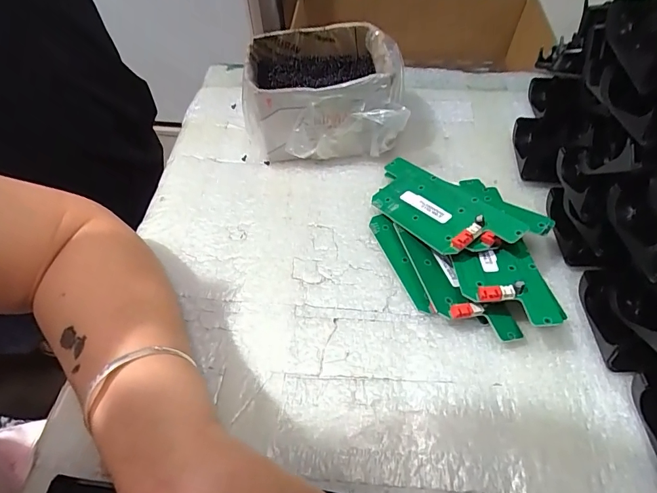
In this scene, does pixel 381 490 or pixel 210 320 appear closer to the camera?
pixel 381 490

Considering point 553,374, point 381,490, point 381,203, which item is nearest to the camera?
point 381,490

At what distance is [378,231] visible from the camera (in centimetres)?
34.3

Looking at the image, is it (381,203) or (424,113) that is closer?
(381,203)

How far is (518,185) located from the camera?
0.375 metres

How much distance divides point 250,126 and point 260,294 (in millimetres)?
149

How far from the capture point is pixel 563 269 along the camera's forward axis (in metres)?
0.323

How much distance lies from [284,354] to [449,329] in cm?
11.7

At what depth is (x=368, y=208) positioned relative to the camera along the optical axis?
356 mm

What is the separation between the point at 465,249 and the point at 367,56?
21.2 centimetres

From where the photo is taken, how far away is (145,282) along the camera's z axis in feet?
0.836

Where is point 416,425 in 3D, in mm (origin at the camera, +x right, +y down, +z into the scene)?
(54, 110, 258)

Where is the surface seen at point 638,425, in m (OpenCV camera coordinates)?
(0.190, 0.110, 0.256)

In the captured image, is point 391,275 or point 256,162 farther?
point 256,162

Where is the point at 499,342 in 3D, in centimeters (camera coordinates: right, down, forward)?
(11.8, 6.6, 28.9)

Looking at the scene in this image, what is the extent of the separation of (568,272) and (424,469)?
0.609 feet

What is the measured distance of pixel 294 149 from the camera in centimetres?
37.7

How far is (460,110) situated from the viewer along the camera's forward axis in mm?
435

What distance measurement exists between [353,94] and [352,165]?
0.224 ft

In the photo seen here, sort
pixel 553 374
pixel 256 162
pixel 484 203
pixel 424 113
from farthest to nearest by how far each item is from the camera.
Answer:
pixel 424 113 > pixel 256 162 > pixel 484 203 > pixel 553 374

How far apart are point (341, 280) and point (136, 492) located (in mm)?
187

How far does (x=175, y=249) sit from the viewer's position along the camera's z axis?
33.8 cm

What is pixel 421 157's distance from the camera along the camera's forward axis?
1.303 ft
